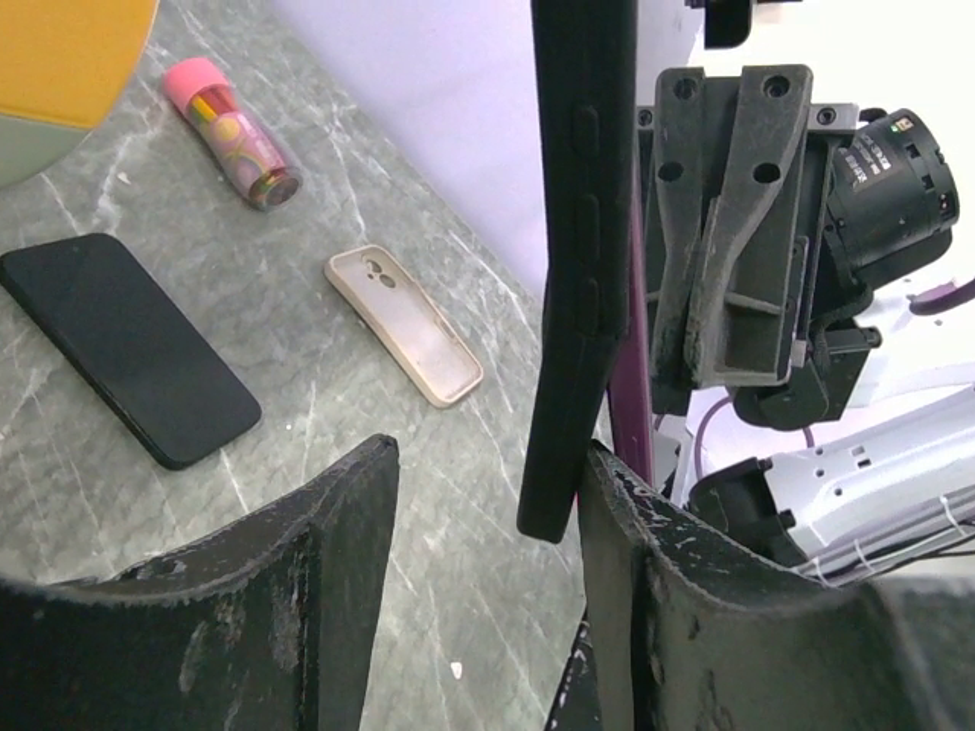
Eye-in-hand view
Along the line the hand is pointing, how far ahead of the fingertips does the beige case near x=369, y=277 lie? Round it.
Estimated 0.33m.
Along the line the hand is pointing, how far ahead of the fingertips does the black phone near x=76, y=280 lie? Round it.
Estimated 0.18m.
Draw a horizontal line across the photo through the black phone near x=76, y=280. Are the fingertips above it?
No.
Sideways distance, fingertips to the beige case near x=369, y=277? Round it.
Best guess: 0.12m left.
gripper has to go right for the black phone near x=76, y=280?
no
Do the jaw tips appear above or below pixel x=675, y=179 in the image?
The jaw tips appear below pixel x=675, y=179 in the image.
